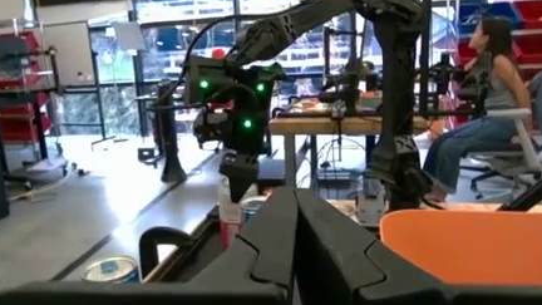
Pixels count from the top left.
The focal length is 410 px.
Quick one: depth of the surface at (57, 251)?
(A) 9 feet (B) 12 feet (C) 6 feet
A
Tell me how far into the scene the surface at (353, 156) sits, measured from the camera.
(A) 38 feet (B) 21 feet (C) 6 feet (D) 11 feet
D
What's the distance to the surface at (182, 32) from the camera position?
(A) 8 feet (B) 30 feet (C) 4 feet (D) 16 feet
D
what is distance of the surface at (109, 67) to the camera
(A) 31 feet (B) 59 feet (C) 113 feet (D) 16 feet
D
